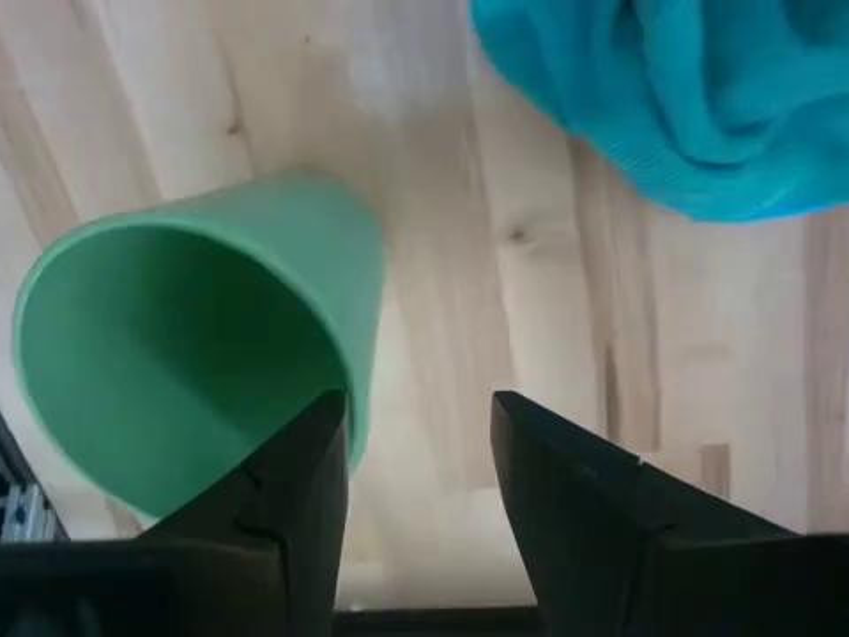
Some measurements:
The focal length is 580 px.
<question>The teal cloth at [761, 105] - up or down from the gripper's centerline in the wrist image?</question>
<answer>Up.</answer>
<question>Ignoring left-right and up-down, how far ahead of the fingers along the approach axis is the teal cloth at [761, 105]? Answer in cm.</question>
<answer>About 6.8 cm.</answer>
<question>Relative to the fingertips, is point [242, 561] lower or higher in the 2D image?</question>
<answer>Lower.</answer>
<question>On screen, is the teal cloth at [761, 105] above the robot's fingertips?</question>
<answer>Yes.</answer>
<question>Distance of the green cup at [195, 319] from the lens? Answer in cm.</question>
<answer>About 18.8 cm.</answer>
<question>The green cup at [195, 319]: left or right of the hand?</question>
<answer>Left.</answer>
